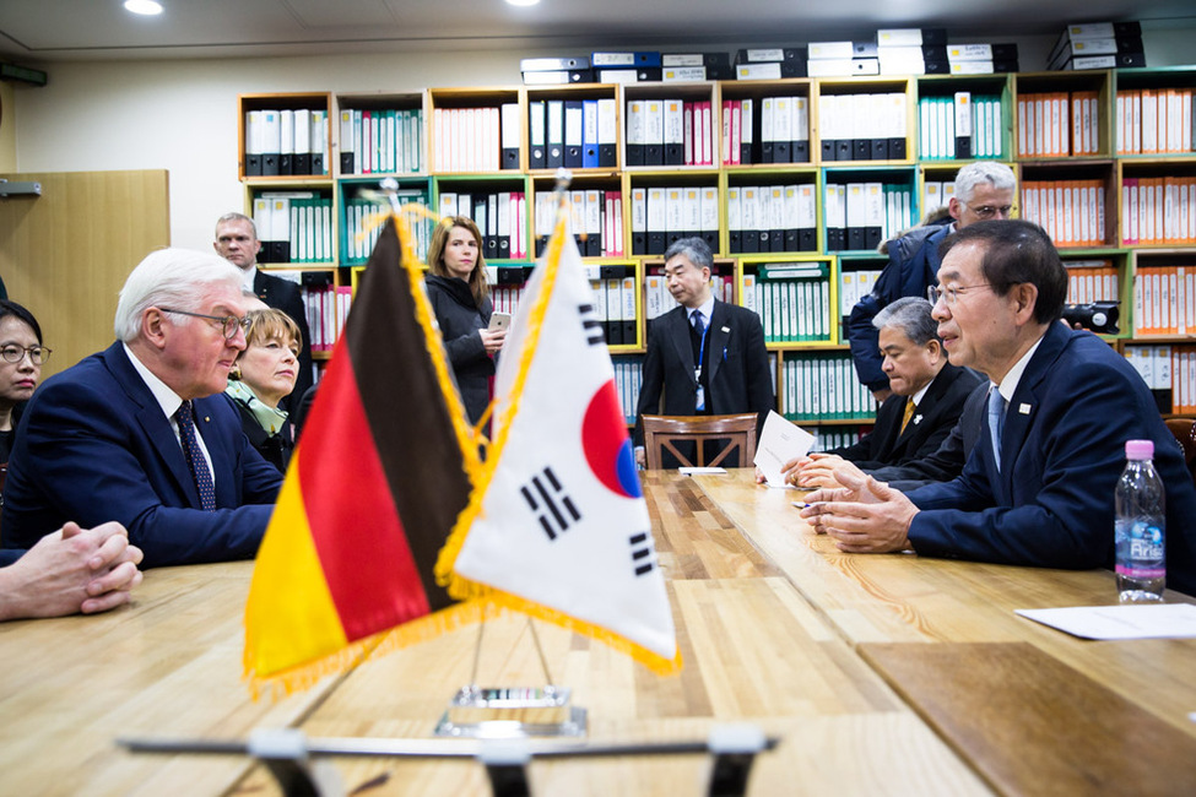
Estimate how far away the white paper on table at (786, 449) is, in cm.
250.4
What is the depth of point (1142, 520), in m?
1.185
